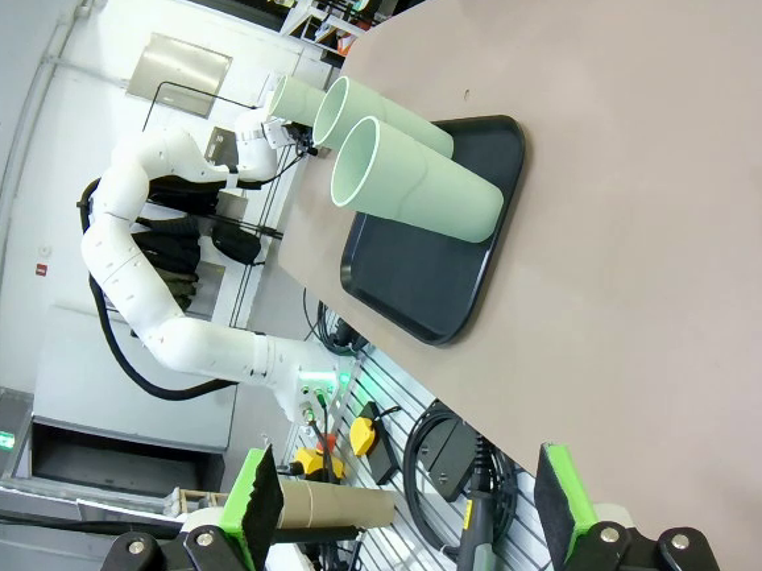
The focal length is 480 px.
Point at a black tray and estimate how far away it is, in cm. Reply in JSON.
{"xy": [417, 276], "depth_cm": 58.2}
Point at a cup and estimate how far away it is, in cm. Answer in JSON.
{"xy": [388, 177], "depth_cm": 39.0}
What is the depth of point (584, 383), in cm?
35.1
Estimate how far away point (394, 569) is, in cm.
72.6
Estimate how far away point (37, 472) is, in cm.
376.0
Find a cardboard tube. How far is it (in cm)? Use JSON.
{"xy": [315, 504], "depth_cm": 69.0}
